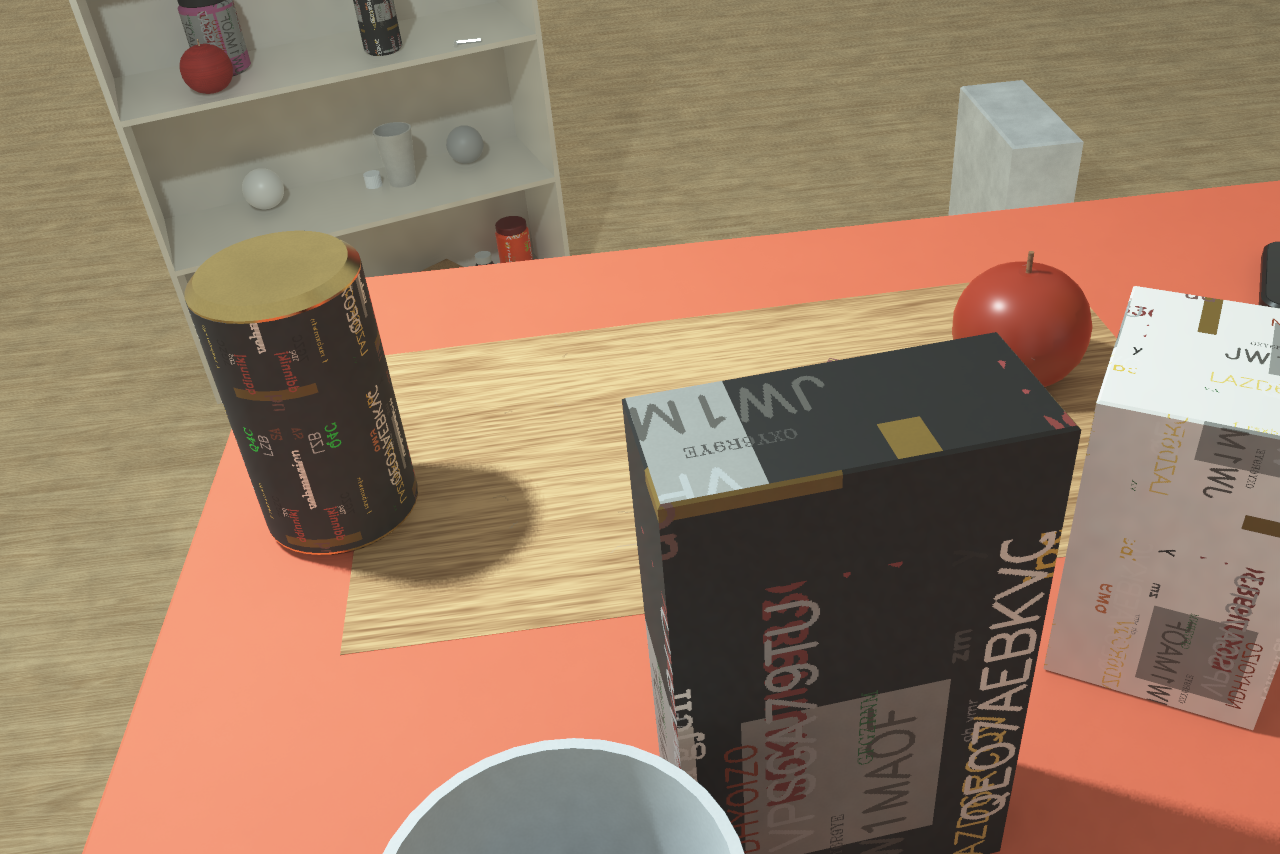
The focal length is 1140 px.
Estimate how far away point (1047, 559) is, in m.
0.275
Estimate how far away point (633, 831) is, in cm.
29.3
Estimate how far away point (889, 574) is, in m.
0.267
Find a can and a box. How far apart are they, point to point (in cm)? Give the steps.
Can: pixel (306, 388), depth: about 42.8 cm
Box: pixel (851, 590), depth: about 26.8 cm
Difference in the image plane: about 18.2 cm
Depth difference = 42.8 - 26.8 = 16.0 cm
Distance = sqrt(difference in the image plane^2 + depth difference^2) = sqrt(18.2^2 + 16.0^2) = 24.2 cm
